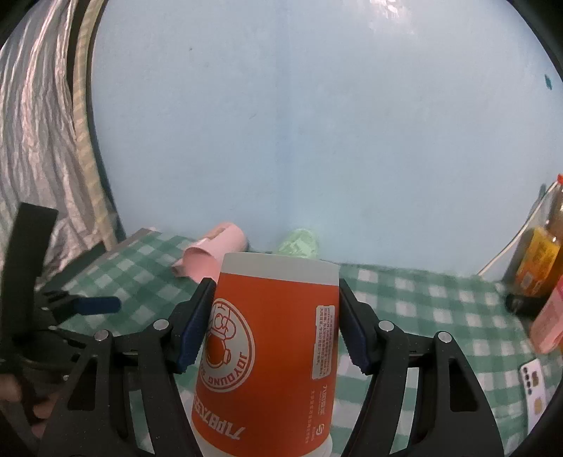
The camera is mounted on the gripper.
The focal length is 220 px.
Seen from the camera, which is farther off, the spot at pixel (x=167, y=236) or the spot at pixel (x=365, y=288)?
Answer:
The spot at pixel (x=167, y=236)
Camera distance of the spot at pixel (x=198, y=152)?
Answer:
Around 13.9 inches
Quick one: the spot at pixel (x=303, y=45) or the spot at pixel (x=255, y=342), which is farther out from the camera?
Answer:
The spot at pixel (x=303, y=45)
How do the spot at pixel (x=375, y=142) and the spot at pixel (x=269, y=199) compare, which is closer to the camera?
Answer:
The spot at pixel (x=375, y=142)
How far do you reckon the spot at pixel (x=167, y=236) is from the spot at pixel (x=255, y=342)?
Answer:
Around 17.2 inches
